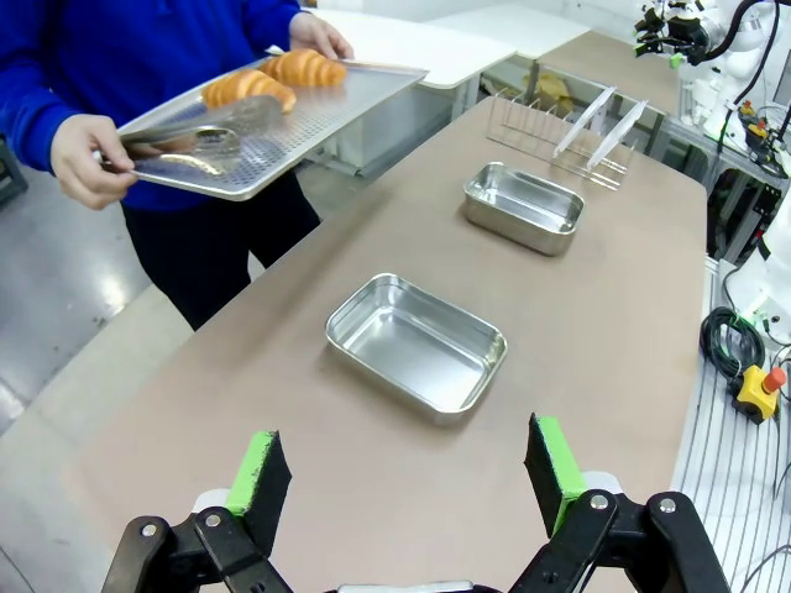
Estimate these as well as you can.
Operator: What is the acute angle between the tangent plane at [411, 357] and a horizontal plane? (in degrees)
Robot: 0
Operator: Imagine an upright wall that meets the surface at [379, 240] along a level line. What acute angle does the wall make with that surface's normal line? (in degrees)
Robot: 0
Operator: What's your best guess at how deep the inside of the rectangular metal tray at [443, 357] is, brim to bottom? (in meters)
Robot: 0.04
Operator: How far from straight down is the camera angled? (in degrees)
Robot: 42
